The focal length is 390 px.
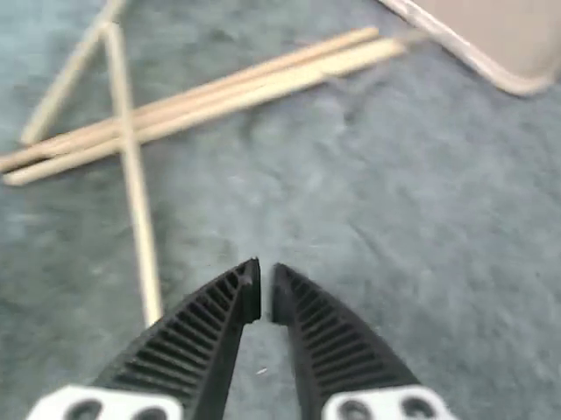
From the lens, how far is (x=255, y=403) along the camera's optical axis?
15.8 centimetres

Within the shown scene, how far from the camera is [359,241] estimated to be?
0.175 metres

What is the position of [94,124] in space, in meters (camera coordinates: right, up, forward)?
(-0.092, 0.041, 0.186)

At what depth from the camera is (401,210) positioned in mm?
180

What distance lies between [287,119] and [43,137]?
114 mm

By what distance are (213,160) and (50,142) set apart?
7.3 cm

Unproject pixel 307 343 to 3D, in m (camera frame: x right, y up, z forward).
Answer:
(0.004, -0.032, 0.095)

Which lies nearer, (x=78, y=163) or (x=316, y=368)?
(x=316, y=368)

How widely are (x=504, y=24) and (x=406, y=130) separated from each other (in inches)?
2.36

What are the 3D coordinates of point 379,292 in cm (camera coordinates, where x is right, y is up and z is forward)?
(3.8, -3.5, 16.9)

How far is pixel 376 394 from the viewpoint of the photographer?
7.6 cm

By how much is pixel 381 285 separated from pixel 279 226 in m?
0.051

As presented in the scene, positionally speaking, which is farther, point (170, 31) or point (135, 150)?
point (170, 31)

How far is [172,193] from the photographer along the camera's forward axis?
179 mm

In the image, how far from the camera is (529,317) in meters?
0.168

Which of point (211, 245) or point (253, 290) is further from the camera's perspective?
point (211, 245)

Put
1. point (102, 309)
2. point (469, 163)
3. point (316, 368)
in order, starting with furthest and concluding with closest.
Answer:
point (469, 163)
point (102, 309)
point (316, 368)

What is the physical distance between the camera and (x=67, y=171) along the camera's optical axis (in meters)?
0.180

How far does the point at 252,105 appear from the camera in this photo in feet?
0.632

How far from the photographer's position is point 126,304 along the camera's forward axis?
0.164 metres

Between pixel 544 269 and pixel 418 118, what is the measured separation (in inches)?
3.47

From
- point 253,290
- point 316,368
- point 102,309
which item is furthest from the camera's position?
point 102,309

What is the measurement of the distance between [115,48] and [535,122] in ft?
0.694
